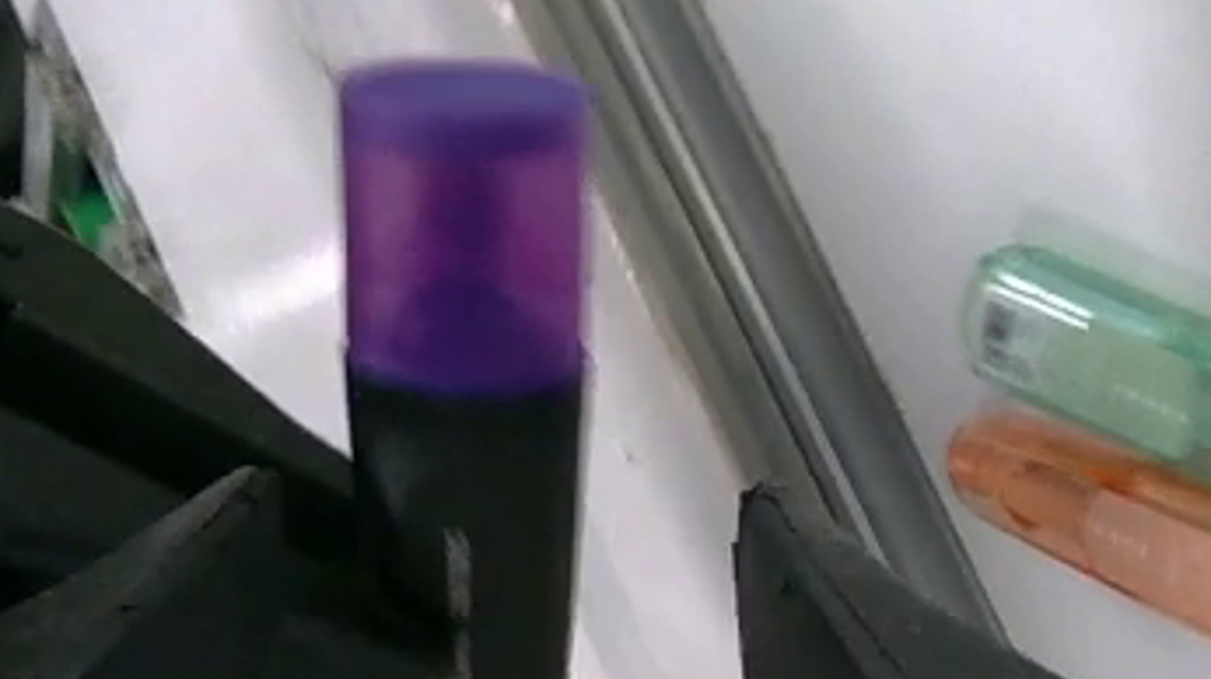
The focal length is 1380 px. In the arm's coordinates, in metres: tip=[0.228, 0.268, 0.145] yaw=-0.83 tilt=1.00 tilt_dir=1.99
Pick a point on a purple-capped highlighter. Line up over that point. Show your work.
Purple-capped highlighter: at (463, 152)
Going straight down, the gripper lands at: (522, 494)
Offset right in the image ≈ -0.008 m
Offset up in the image ≈ 0.039 m
Image right, in the arm's axes = (cos(yaw), sin(yaw)) = (cos(-0.83), sin(-0.83)) = (0.675, -0.738)
Image up, in the arm's axes = (-sin(yaw), cos(yaw)) = (0.738, 0.675)
Move = offset right × image right + offset up × image up = -0.008 × (0.675, -0.738) + 0.039 × (0.738, 0.675) = (0.023, 0.032) m
New position = tip + move = (0.228, 0.268) + (0.023, 0.032) = (0.251, 0.300) m
Distance to move = √(0.023² + 0.032²) = 0.039 m
Lined up before moving (within 0.02 m)? 0.039 ≥ 0.02, so no
